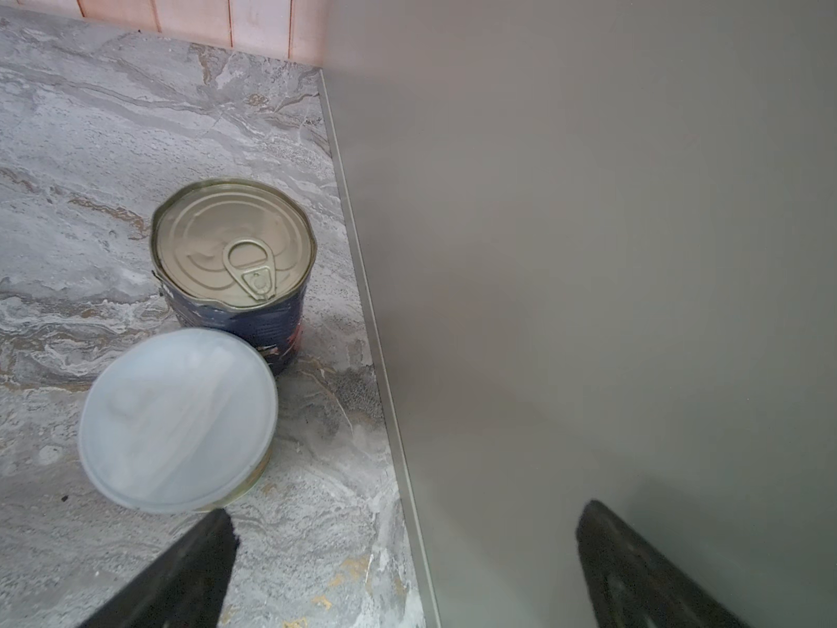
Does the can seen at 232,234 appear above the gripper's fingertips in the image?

Yes.

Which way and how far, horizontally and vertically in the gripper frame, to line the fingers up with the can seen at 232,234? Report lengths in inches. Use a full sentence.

The alignment correction needed for the can seen at 232,234 in the tool frame is 3.3 inches to the left and 1.8 inches up.

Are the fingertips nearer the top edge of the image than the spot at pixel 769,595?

Yes.

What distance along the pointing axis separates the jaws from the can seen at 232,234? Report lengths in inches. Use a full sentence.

Along the gripper's pointing direction, the can seen at 232,234 lies ahead of the fingertips by 4.5 inches.

